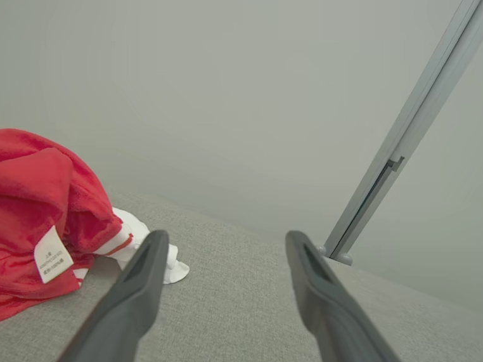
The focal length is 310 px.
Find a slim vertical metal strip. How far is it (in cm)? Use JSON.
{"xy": [475, 16], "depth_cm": 52.6}
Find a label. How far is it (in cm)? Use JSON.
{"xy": [52, 258], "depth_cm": 21.0}
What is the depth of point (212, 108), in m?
0.646
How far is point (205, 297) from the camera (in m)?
0.292
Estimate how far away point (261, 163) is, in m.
0.684
